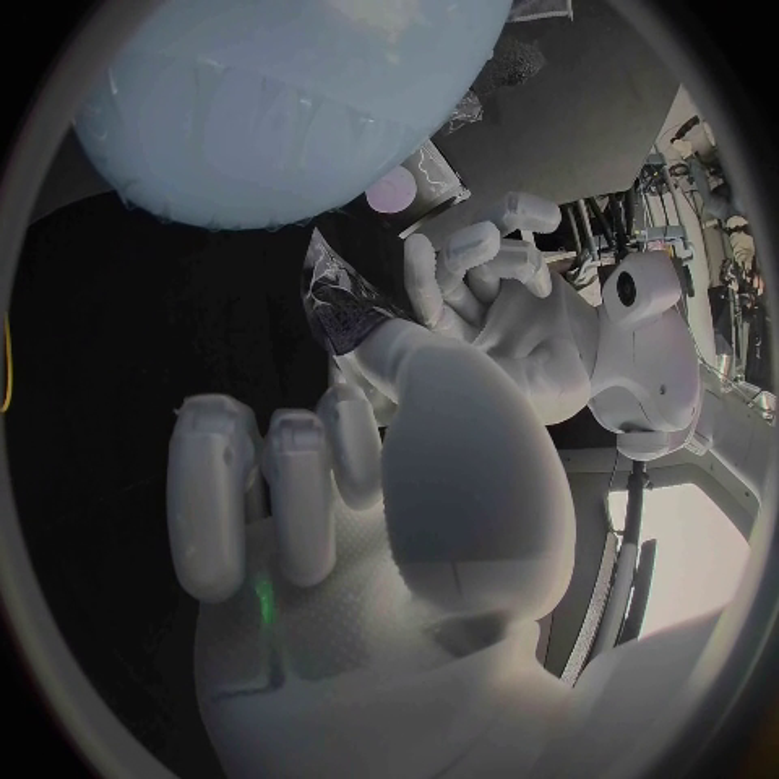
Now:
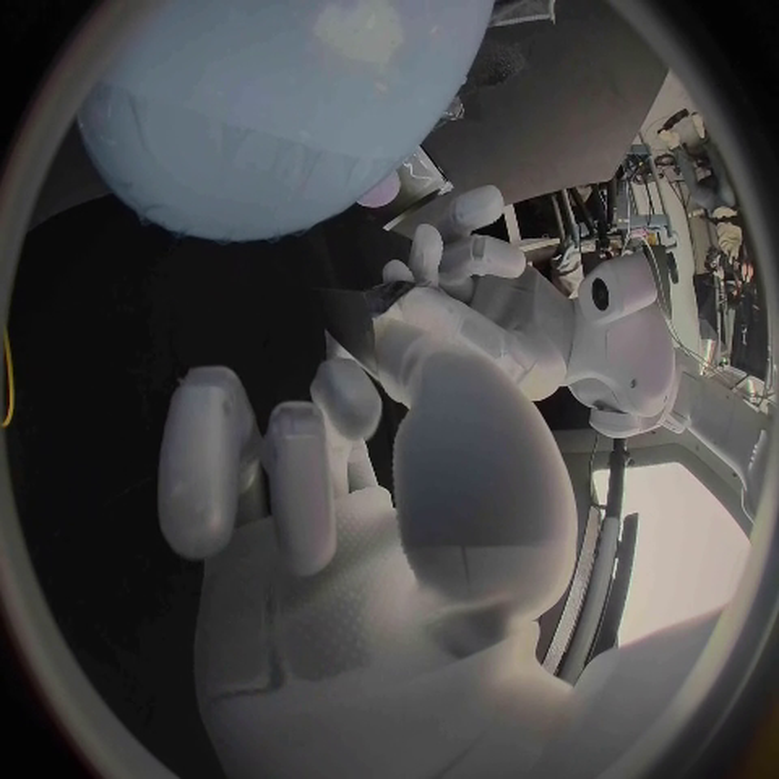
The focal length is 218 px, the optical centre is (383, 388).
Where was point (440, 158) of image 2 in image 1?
[458, 163]
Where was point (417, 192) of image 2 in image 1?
[434, 198]
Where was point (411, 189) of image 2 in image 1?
[427, 195]
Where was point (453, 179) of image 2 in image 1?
[471, 186]
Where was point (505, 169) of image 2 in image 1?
[524, 176]
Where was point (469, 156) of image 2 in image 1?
[487, 161]
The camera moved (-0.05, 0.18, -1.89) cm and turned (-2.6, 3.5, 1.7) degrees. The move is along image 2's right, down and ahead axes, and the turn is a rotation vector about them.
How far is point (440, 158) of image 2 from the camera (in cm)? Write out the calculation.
Match in image 1: (458, 163)
Lens distortion: too large to triangulate
Estimated depth ≈ 28.2 cm
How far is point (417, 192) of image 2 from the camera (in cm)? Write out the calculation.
Match in image 1: (434, 198)
Lens distortion: too large to triangulate
Estimated depth ≈ 34.0 cm
